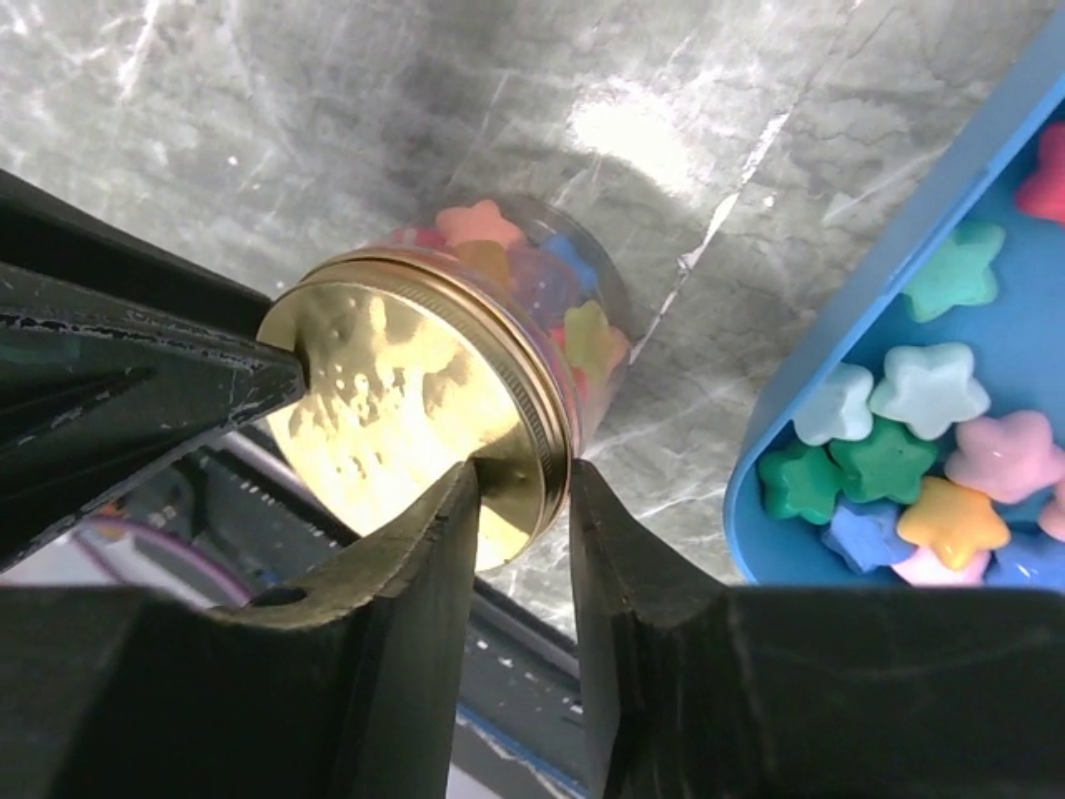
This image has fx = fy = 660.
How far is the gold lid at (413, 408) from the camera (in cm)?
14.9
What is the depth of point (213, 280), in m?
0.153
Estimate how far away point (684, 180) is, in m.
0.164
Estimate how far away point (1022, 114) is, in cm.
9.9
